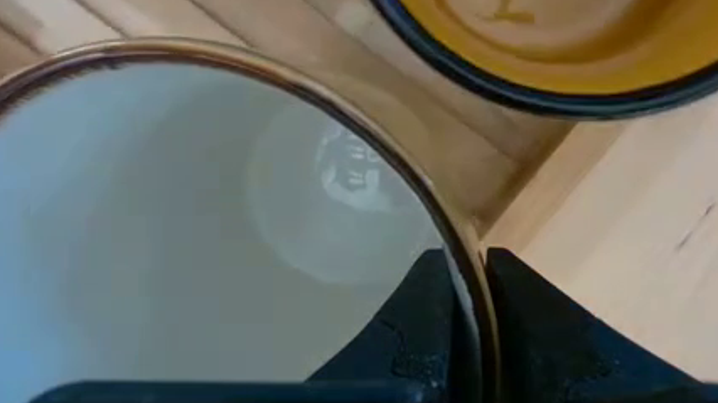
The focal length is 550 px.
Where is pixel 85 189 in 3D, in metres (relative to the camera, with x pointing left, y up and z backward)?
(0.060, 0.003, -0.128)

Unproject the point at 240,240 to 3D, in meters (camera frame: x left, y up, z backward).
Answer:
(0.032, -0.010, -0.152)

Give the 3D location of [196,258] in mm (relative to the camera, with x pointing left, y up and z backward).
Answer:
(42, -15, -148)

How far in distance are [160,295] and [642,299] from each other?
0.188 metres

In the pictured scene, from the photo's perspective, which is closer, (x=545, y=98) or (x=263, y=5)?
(x=545, y=98)

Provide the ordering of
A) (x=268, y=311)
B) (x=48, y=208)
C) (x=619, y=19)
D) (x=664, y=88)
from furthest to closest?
(x=619, y=19)
(x=268, y=311)
(x=48, y=208)
(x=664, y=88)

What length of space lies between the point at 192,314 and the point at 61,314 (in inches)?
1.13

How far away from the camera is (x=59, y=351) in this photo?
0.439 ft

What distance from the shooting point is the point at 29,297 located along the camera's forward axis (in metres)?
0.130

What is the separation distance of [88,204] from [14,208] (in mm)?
14

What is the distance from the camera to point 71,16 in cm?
21.9

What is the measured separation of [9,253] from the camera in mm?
126

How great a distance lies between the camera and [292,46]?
0.702ft

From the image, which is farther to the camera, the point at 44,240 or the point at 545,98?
the point at 44,240

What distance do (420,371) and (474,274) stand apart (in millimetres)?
30

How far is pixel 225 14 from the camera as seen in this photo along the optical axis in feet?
0.703

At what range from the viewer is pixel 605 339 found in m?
0.066

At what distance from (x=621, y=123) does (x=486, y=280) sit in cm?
13.5

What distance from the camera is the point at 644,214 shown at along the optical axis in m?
0.214

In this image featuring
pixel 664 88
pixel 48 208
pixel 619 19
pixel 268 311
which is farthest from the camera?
pixel 619 19

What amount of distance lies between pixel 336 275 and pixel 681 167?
15.0 centimetres

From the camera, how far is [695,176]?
20.7 centimetres

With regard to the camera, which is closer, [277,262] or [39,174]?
[39,174]
